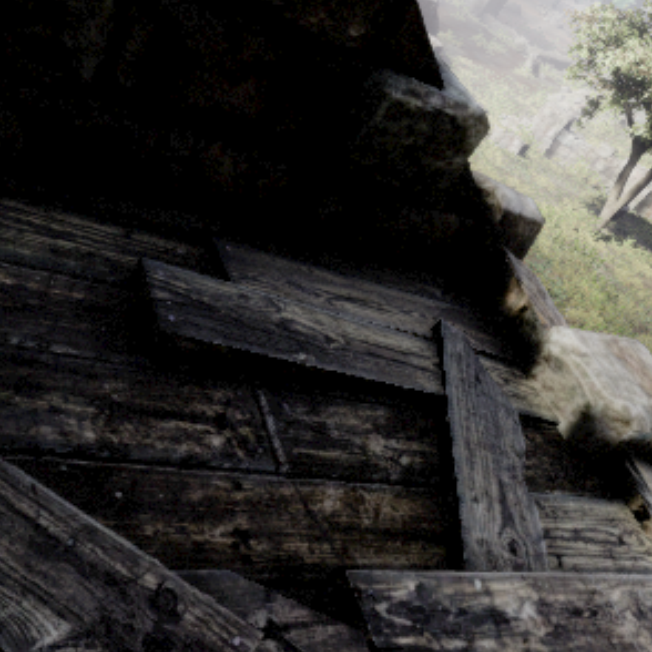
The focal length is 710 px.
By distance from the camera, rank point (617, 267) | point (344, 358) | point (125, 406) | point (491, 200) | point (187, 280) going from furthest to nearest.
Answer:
1. point (617, 267)
2. point (491, 200)
3. point (344, 358)
4. point (187, 280)
5. point (125, 406)

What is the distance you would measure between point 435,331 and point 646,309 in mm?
20279

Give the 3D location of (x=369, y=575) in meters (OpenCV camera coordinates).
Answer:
(0.12, 0.73, 2.00)

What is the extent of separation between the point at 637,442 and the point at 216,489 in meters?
2.22

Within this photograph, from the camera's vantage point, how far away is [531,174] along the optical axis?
29043 mm

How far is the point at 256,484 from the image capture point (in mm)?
2163

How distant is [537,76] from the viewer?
49.3m

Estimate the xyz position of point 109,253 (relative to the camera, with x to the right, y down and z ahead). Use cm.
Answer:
(-81, -26, 263)

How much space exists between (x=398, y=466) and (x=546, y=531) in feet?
2.24

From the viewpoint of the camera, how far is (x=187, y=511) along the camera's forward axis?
1941mm

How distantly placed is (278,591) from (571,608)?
109cm

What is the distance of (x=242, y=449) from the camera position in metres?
2.25

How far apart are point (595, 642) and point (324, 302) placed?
163 centimetres

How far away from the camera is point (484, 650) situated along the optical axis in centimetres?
202

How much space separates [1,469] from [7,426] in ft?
0.99

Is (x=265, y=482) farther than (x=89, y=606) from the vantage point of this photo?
Yes

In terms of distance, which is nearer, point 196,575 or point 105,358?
point 196,575

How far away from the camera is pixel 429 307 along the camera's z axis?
367 cm

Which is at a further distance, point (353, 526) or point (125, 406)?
point (353, 526)

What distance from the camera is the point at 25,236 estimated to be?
96.1 inches

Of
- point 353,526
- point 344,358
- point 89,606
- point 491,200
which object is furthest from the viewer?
point 491,200

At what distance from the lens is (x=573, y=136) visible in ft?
114

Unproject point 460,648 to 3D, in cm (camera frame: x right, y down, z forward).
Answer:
(38, 93, 197)
